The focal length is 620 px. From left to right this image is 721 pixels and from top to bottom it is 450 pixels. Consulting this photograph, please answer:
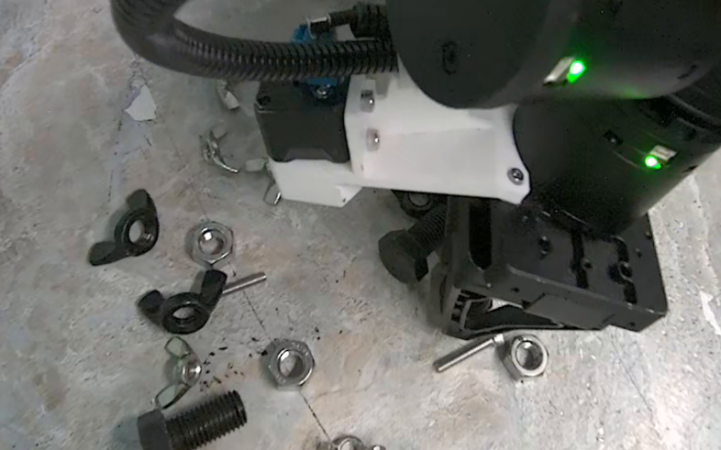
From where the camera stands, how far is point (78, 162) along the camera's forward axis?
32.1 centimetres

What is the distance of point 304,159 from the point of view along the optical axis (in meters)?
0.213

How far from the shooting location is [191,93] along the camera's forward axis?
1.121ft

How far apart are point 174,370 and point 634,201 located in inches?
8.01

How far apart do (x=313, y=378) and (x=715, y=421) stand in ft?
0.638

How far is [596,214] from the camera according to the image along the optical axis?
208 millimetres

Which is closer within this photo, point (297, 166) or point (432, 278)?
point (297, 166)

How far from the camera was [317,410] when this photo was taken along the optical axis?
0.932 ft

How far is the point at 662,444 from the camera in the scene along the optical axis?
28.8 centimetres

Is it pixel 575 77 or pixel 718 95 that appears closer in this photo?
pixel 575 77

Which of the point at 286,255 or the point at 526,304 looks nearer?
the point at 526,304

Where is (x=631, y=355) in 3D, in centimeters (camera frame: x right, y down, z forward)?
(13.5, 6.0, 30.3)

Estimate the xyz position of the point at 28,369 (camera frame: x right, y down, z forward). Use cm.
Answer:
(-14.1, 5.7, 28.2)

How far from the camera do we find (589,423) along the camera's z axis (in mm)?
289

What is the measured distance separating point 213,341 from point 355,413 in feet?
0.234

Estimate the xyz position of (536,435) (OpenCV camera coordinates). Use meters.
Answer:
(0.081, 0.090, 0.286)

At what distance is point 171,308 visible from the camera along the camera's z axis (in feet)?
0.921

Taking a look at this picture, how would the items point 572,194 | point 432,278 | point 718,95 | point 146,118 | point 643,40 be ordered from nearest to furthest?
1. point 643,40
2. point 718,95
3. point 572,194
4. point 432,278
5. point 146,118

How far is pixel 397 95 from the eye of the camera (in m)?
0.200

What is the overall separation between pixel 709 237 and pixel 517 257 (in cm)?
19.4

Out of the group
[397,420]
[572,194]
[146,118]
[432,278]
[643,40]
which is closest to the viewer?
[643,40]

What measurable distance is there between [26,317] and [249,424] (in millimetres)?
110

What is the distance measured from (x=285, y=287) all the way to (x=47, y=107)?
0.155 m
